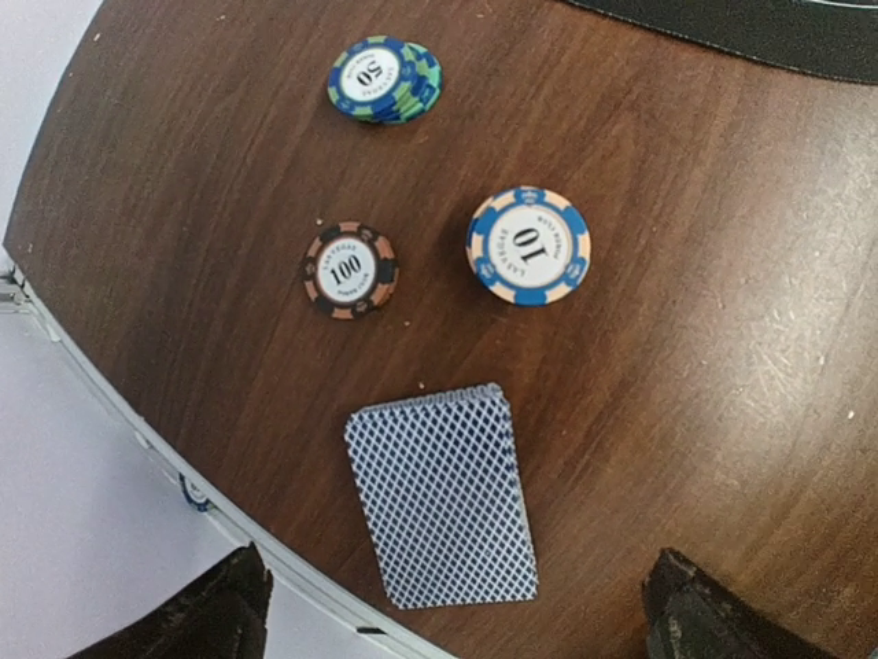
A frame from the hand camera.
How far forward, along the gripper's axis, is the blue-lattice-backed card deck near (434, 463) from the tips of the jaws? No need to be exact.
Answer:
Around 7 cm.
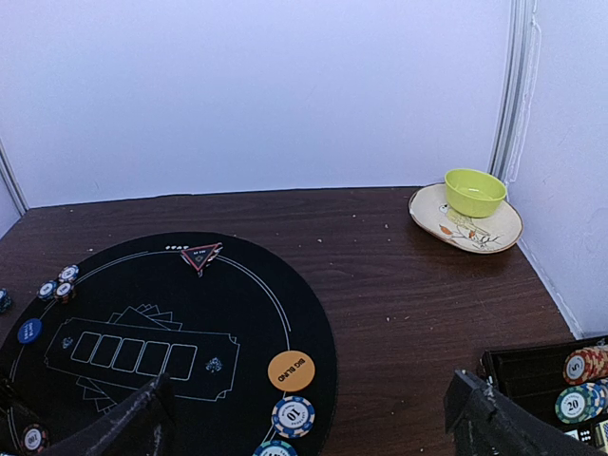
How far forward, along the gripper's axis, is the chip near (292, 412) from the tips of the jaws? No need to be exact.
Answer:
Around 11 cm.
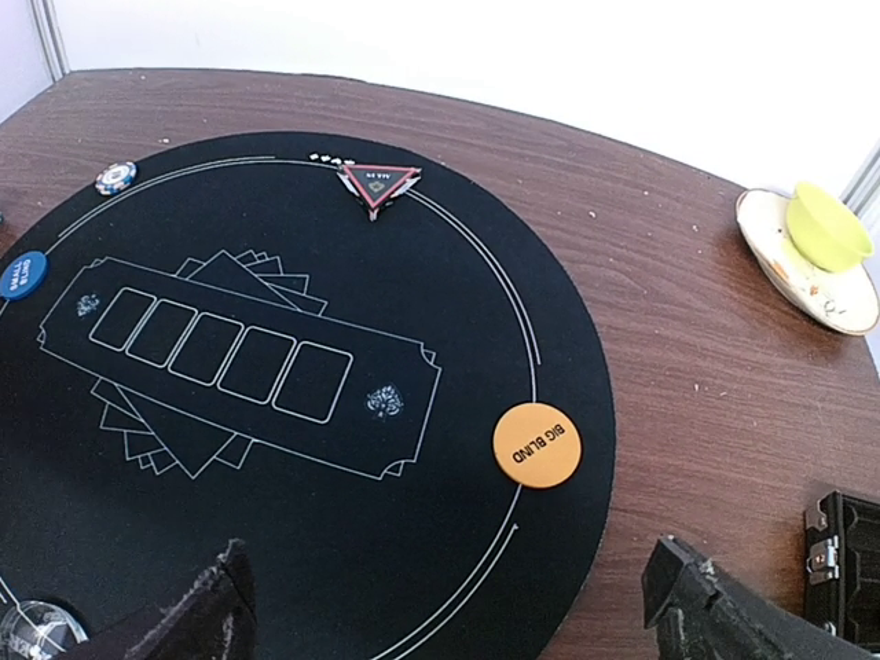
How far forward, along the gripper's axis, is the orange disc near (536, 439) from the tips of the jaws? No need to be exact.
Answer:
Around 14 cm.
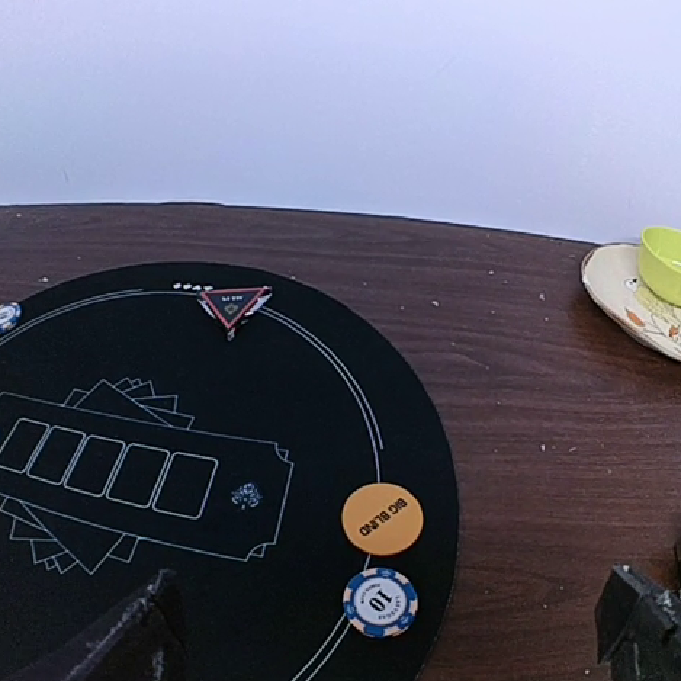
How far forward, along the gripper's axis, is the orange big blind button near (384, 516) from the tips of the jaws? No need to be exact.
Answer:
Around 16 cm.
